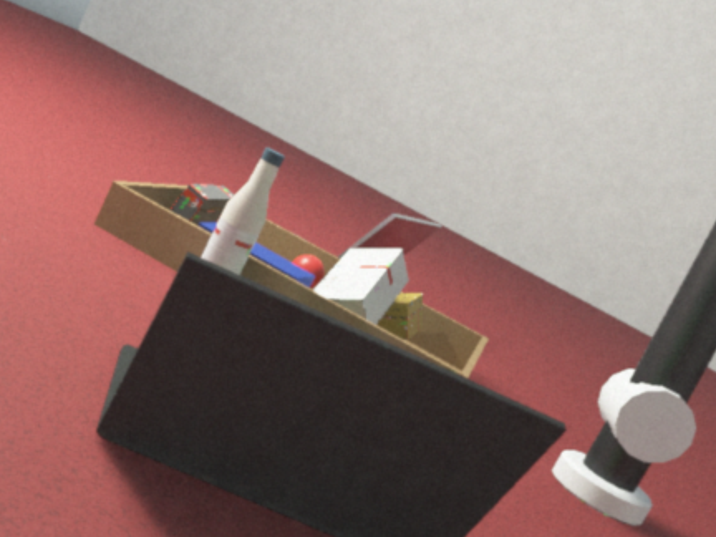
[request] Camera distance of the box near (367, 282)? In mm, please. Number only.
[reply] 1419
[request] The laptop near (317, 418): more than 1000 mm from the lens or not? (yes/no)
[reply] No.
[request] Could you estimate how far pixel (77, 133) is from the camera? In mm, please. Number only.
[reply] 2114
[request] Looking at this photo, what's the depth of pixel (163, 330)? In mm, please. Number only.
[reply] 679
